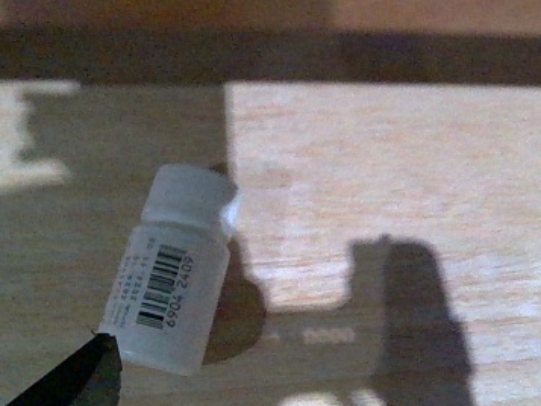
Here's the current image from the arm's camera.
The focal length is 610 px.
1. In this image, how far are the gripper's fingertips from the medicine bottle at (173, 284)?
Approximately 7.3 cm.
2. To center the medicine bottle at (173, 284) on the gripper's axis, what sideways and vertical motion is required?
4.4 cm left; 2.3 cm down.
